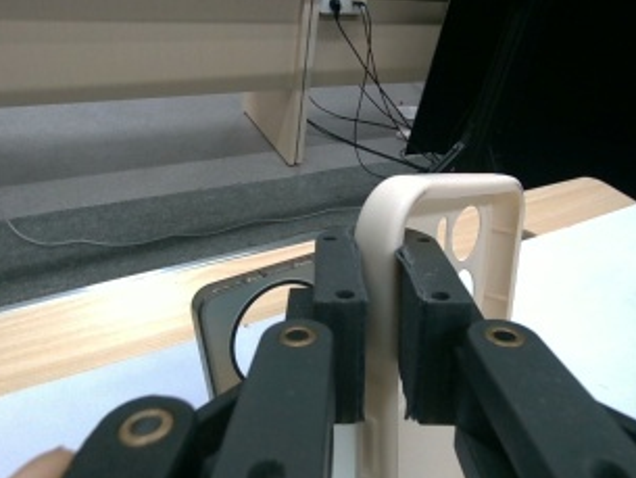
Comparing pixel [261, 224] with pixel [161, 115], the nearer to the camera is pixel [261, 224].
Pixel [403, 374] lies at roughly 0.1m from the camera.
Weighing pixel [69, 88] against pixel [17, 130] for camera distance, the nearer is pixel [69, 88].
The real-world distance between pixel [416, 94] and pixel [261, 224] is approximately 1.0m.
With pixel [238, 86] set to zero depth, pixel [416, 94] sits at 0.4m.
